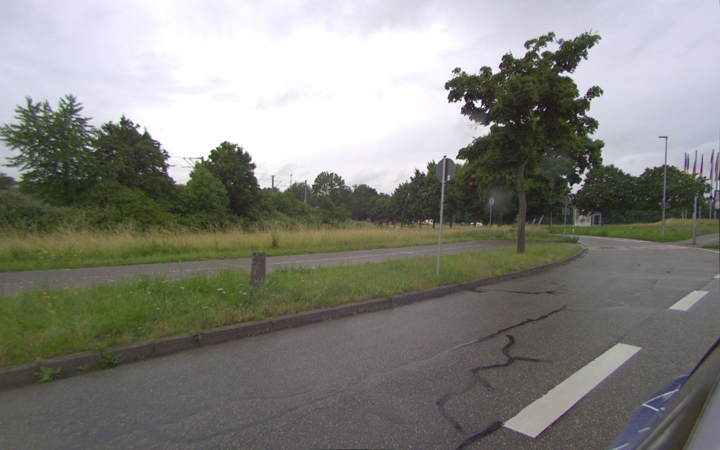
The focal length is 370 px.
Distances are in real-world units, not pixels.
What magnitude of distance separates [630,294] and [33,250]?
572 inches

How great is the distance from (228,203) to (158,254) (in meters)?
38.1

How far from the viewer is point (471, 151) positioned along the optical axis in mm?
15690

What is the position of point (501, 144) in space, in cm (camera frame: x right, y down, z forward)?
(586, -294, 1489)

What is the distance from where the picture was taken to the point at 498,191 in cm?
3819

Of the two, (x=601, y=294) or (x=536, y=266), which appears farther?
(x=536, y=266)

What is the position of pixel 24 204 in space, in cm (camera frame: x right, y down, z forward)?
(-2245, -107, 2525)

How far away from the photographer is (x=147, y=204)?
1301 inches

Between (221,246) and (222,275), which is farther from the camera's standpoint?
(221,246)

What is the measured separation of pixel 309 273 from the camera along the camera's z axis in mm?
8344

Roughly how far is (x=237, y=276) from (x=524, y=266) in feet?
29.5

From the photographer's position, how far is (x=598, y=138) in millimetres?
32754

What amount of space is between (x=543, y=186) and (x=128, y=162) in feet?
132

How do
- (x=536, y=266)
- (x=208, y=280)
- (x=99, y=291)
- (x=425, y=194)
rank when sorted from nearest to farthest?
(x=99, y=291) → (x=208, y=280) → (x=536, y=266) → (x=425, y=194)

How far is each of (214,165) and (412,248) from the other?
114 ft

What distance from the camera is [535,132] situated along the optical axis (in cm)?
1440

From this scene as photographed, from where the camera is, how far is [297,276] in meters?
7.75

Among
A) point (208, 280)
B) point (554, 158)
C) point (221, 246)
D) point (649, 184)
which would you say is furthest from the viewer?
point (649, 184)

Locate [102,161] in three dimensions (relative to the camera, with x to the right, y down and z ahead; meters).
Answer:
(-23.23, -5.28, 34.18)

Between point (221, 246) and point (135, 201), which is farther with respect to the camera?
point (135, 201)

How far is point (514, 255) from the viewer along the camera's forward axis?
13256 mm

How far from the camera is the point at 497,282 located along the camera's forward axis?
9.49 meters

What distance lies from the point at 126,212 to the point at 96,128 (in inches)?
343
